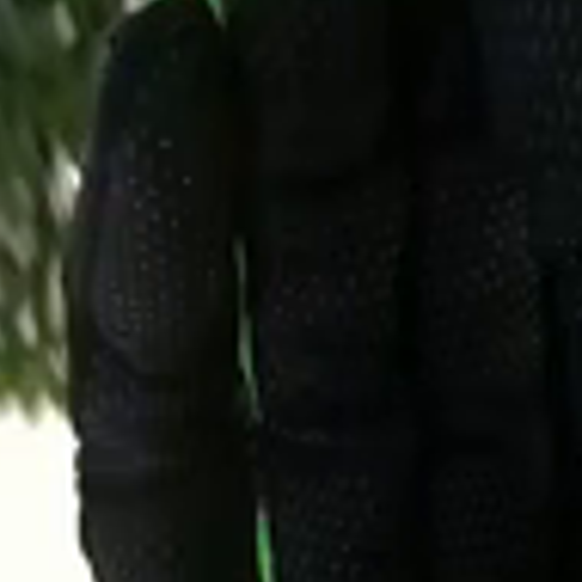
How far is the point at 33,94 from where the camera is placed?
2802 mm

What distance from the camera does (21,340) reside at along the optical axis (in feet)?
9.544

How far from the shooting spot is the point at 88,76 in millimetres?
2802

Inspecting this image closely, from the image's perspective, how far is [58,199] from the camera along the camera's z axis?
285.0 cm
